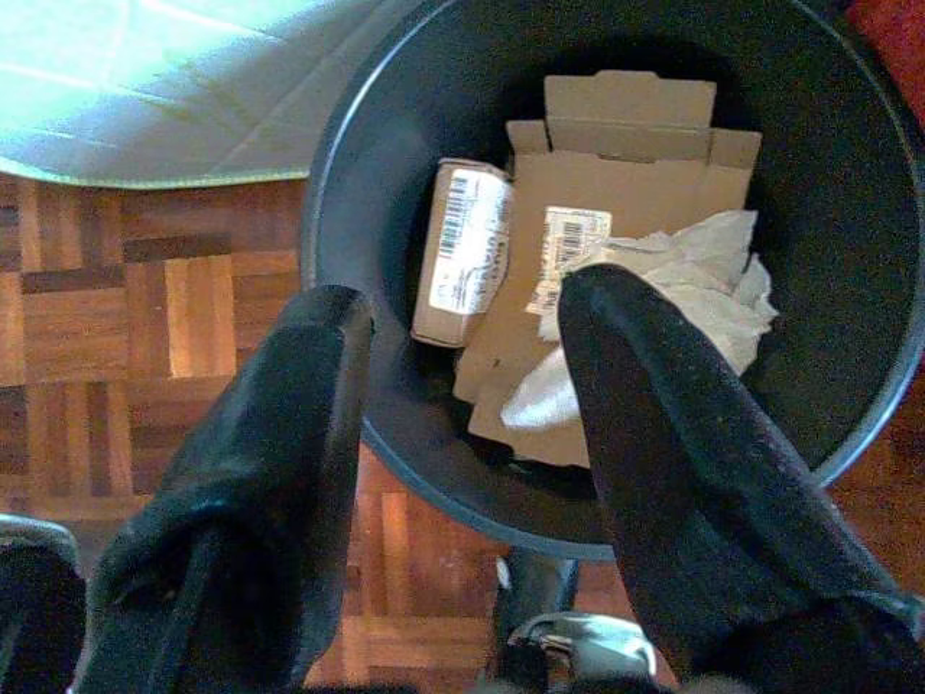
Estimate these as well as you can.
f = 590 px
If the white tissue were dragged vertically to the bottom of the photo, would the bottom-left quarter contain it? Answer: no
Which of the image's two halves, left or right, should you print if you want the white tissue out of the print? Answer: left
